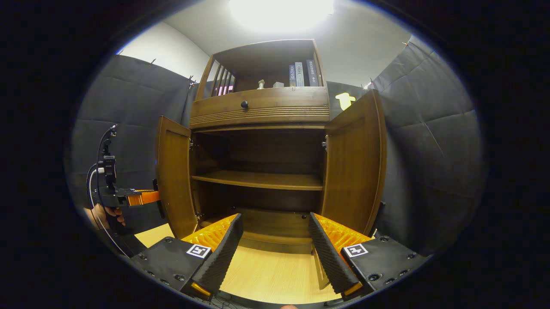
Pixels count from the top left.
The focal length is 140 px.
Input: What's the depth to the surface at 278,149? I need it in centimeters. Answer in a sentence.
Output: The estimated depth of the surface at 278,149 from the camera is 79.8 cm.
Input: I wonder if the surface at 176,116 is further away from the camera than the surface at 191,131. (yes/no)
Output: yes
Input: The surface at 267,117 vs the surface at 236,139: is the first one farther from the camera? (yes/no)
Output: no
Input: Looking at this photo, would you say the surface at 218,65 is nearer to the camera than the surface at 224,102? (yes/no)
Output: no
